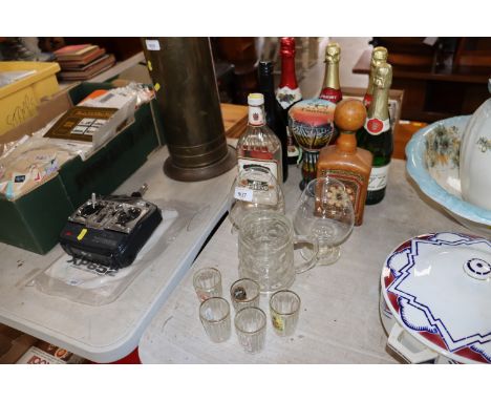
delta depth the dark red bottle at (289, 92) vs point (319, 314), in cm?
26.2 centimeters
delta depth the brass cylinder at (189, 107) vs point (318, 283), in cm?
19.2 centimeters
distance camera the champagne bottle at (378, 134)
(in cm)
107.4 centimeters
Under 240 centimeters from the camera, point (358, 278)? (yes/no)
Yes
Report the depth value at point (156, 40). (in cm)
111.1 centimeters
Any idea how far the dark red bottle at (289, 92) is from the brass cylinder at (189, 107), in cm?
22.5 centimeters
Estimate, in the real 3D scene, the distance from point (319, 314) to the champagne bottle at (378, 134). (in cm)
38.0 centimeters
